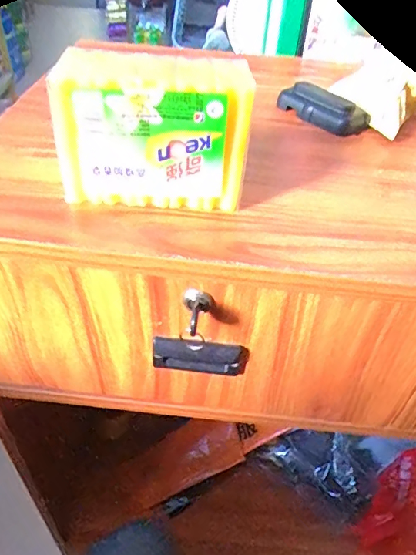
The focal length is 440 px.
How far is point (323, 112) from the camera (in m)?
0.504
